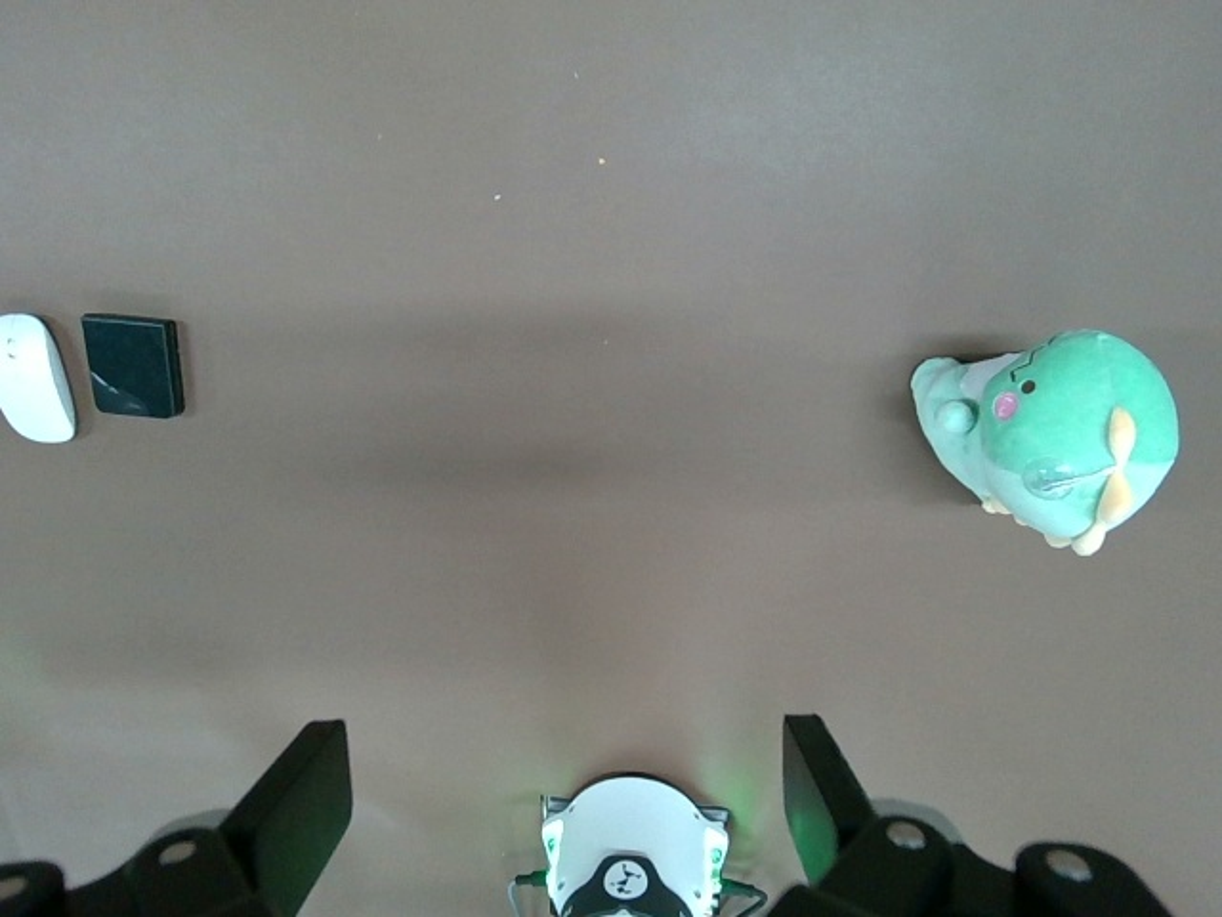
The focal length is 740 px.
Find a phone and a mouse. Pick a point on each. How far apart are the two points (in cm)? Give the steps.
Phone: at (134, 365), depth ~ 61.4 cm
Mouse: at (35, 375), depth ~ 62.4 cm
Gap across the image ~ 9.2 cm
Depth gap = 62.4 - 61.4 = 1.0 cm
Straight-line distance = sqrt(gap across the image**2 + depth gap**2) = sqrt(9.2**2 + 1.0**2) = 9.3 cm
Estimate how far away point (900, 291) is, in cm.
55.9
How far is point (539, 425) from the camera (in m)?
0.62
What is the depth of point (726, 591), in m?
0.65
